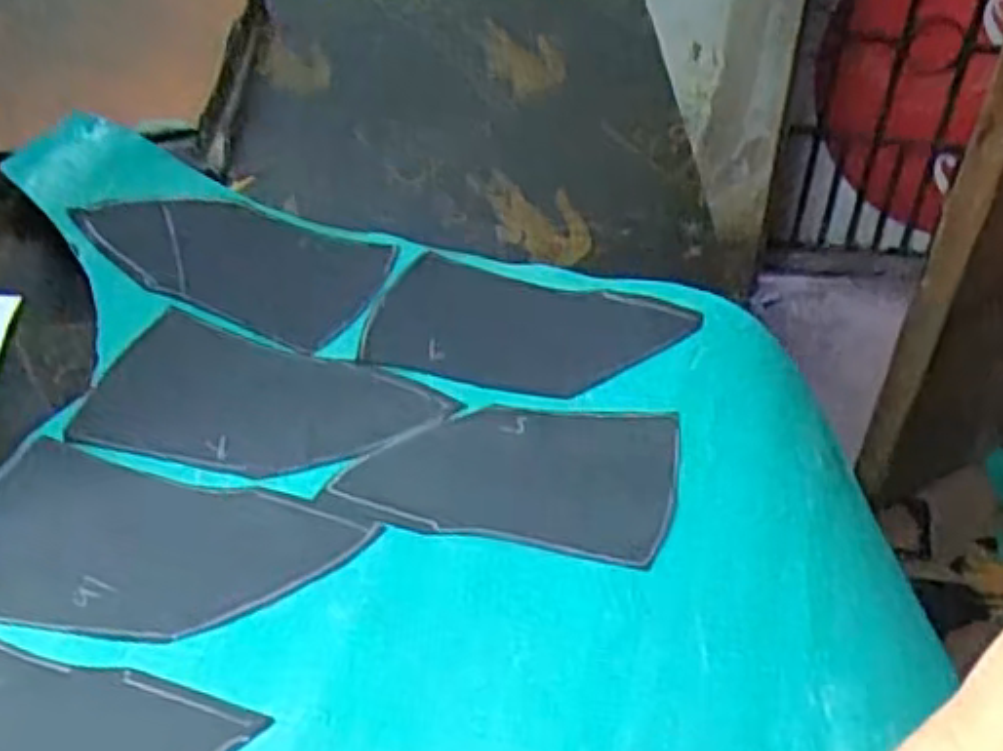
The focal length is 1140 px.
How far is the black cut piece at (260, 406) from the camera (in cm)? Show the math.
Edges: (129, 346), (451, 414)
Real span ≈ 17.0 cm
Apparent span = √((451 − 129)² + (414 − 346)²) = 329 px
Depth = focal length × real span / apparent span = 1140 × 17.0 / 329 = 58.9 cm
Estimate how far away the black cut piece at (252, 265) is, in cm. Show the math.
Edges: (71, 211), (374, 297)
Real span ≈ 18.4 cm
Apparent span = √((374 − 71)² + (297 − 211)²) = 315 px
Depth = focal length × real span / apparent span = 1140 × 18.4 / 315 = 66.6 cm
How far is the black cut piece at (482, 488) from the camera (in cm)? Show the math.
Edges: (329, 486), (676, 501)
Real span ≈ 17.0 cm
Apparent span = √((676 − 329)² + (501 − 486)²) = 347 px
Depth = focal length × real span / apparent span = 1140 × 17.0 / 347 = 55.9 cm
